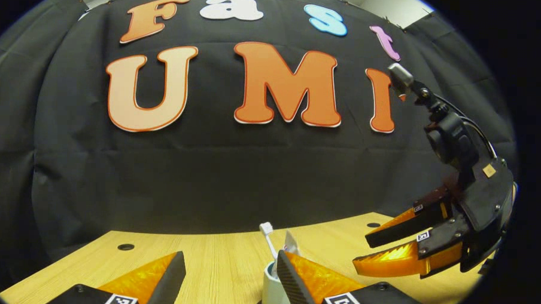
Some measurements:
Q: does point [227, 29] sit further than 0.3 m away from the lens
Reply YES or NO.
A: YES
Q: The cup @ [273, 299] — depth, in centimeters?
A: Around 19.0 cm
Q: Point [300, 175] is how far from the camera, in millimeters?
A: Around 630 mm
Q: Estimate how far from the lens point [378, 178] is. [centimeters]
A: Around 75.9 cm
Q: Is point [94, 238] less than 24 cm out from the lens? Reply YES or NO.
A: NO
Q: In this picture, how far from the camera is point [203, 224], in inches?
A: Around 21.4 in
